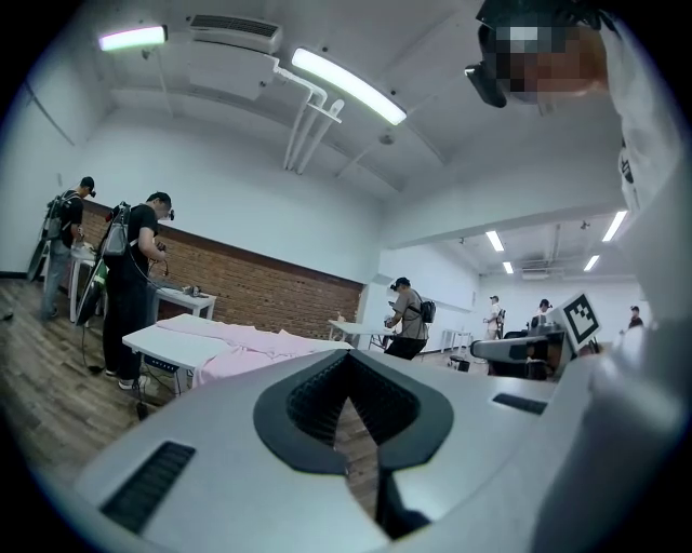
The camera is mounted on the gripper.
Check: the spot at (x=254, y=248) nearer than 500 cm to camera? Yes.
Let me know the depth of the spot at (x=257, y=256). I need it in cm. Roughly 213.6 cm.
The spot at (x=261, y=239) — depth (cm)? Roughly 206.6 cm.
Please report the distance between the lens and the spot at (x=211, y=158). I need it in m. Roughly 1.637 m.
